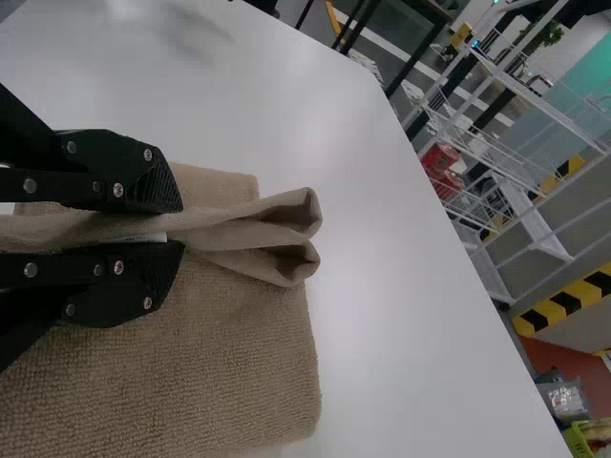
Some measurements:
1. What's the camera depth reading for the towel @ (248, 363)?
0.24 metres
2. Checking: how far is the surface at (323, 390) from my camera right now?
0.28 metres
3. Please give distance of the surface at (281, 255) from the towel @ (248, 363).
0.08 metres
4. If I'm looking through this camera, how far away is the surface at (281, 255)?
0.29 metres
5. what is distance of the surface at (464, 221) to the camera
2.27 metres
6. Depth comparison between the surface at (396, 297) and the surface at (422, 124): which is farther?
the surface at (422, 124)
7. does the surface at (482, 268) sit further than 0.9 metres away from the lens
yes
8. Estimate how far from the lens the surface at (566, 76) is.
2.31 metres
